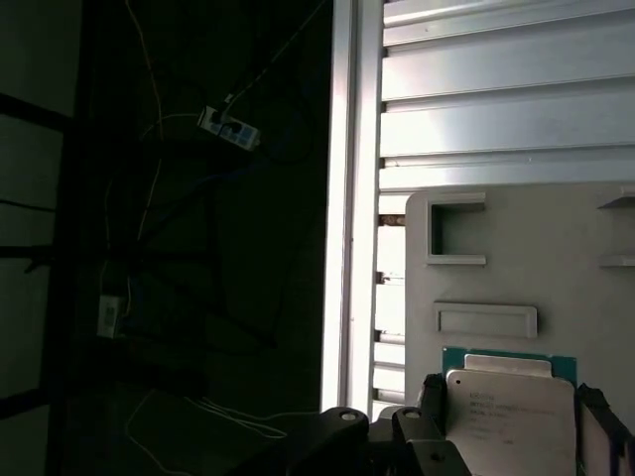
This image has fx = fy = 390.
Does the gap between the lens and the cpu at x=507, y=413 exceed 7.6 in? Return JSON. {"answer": false}
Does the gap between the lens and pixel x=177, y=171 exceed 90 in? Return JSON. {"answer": false}
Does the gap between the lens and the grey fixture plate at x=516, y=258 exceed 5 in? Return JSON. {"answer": true}
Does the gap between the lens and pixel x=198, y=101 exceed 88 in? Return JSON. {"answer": false}
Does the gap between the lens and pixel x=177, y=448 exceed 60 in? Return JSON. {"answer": false}
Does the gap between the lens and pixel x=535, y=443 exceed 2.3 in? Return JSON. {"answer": true}
